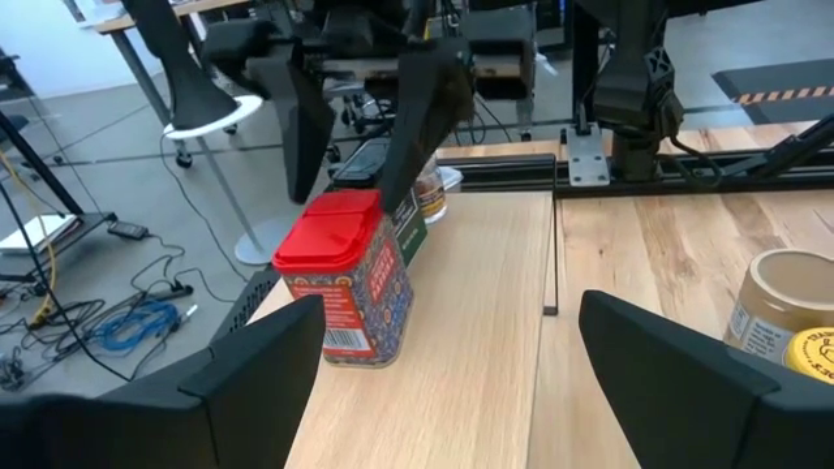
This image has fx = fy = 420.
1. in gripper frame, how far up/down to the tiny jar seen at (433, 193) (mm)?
The gripper should go 25 millimeters down.
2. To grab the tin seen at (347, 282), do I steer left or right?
My answer: left.
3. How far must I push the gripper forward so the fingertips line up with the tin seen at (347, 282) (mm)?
Roughly 89 millimeters ahead of the tips.
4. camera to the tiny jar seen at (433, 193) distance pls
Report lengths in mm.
Depth: 336 millimeters.
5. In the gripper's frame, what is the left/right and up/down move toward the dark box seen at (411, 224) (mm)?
Move 18 millimeters left and 40 millimeters down.
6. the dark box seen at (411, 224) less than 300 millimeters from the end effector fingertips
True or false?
true
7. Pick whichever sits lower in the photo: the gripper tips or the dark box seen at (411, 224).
In the photo, the gripper tips appear lower than the dark box seen at (411, 224).
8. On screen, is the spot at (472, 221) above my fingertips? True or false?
True.
